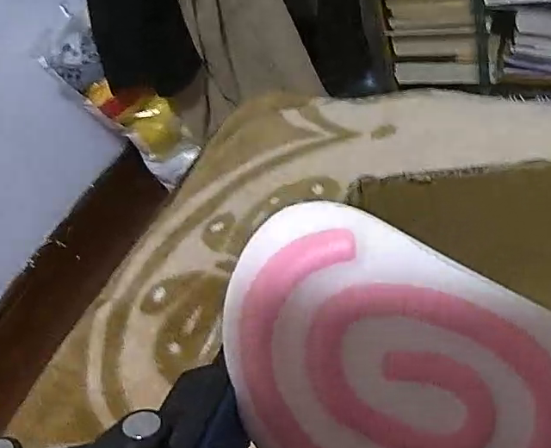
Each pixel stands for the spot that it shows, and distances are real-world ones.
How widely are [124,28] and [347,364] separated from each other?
3.074ft

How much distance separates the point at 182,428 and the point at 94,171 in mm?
1220

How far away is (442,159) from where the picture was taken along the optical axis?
1.273 ft

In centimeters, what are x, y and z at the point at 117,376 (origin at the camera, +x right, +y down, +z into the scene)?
(-11.5, 10.6, 35.4)

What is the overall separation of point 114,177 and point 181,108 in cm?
30.8

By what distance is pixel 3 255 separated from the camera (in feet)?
3.456

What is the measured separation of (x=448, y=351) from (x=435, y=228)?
14.8 centimetres

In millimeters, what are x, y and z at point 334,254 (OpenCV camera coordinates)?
(10, 5, 92)

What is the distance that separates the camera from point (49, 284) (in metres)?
1.139

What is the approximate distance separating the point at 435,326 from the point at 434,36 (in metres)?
0.971

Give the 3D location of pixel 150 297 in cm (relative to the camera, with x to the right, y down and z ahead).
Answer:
(-9.7, 5.6, 39.7)

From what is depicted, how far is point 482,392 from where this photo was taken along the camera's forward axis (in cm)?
8.2

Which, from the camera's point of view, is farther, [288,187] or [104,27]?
[104,27]

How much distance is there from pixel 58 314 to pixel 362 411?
118.7 cm

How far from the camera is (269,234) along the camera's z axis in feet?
0.323

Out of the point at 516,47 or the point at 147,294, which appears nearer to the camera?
the point at 147,294

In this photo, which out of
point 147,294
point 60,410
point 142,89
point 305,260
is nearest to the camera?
point 305,260

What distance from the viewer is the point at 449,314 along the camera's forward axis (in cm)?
8.6

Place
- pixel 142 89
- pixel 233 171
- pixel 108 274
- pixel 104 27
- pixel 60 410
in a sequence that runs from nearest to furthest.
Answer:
pixel 60 410, pixel 233 171, pixel 104 27, pixel 142 89, pixel 108 274

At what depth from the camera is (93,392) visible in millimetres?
351

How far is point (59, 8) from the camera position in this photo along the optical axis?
1006 mm

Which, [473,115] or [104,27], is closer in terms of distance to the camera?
[473,115]

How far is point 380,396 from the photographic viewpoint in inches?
3.42
